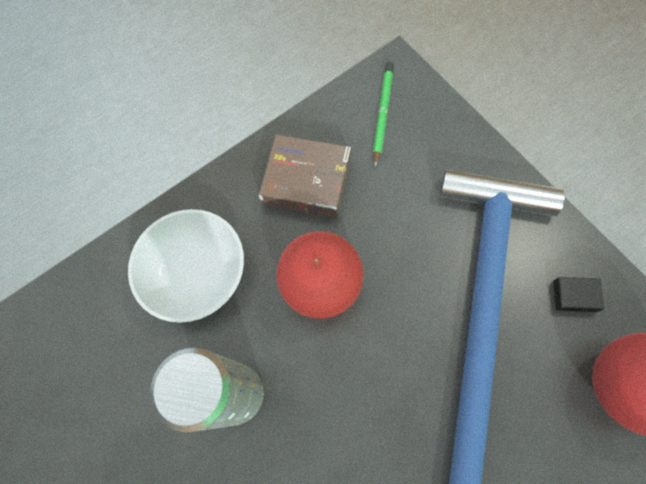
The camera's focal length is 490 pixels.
camera-to-pencil near x=383, y=111 distance ... 52.1 centimetres
the bowl near x=186, y=265 depth ... 48.5 centimetres
the box near x=305, y=176 camera depth ... 48.4 centimetres
the block near x=578, y=294 distance from viewpoint ... 44.1 centimetres
camera-to-point at x=39, y=177 distance ... 149.3 centimetres
farther object (the point at x=388, y=64 | the point at x=163, y=449) ... The point at x=388, y=64
